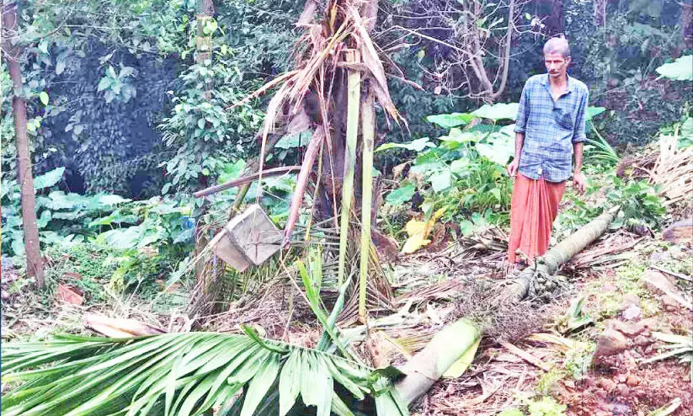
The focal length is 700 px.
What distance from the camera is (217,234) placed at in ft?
11.0

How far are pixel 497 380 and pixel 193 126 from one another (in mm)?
2810

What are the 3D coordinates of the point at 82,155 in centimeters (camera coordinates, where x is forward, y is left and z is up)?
(539, 204, 41)

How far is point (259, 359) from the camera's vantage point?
7.24ft

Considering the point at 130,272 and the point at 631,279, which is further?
the point at 130,272

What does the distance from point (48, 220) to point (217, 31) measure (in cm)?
190

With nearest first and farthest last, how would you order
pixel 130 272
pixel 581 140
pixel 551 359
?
pixel 551 359
pixel 581 140
pixel 130 272

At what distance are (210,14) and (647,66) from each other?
2725 mm

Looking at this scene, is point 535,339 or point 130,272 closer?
point 535,339

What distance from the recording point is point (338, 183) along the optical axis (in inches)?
136

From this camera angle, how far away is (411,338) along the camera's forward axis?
312cm

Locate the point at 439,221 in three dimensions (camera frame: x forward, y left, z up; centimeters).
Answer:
(547, -73, -11)

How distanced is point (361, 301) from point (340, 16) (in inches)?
52.5

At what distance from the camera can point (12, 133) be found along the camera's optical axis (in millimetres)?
4641

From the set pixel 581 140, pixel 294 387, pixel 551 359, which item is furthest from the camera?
pixel 581 140

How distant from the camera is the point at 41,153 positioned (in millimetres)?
5289

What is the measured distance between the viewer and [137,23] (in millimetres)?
4668

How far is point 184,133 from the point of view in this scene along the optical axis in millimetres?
4746

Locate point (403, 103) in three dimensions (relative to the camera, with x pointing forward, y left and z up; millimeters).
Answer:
(6531, -534, 977)

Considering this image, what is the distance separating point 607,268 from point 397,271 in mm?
1207

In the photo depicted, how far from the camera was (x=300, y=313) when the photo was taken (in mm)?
3447

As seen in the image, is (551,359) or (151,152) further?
(151,152)

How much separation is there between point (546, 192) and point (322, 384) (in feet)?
7.01
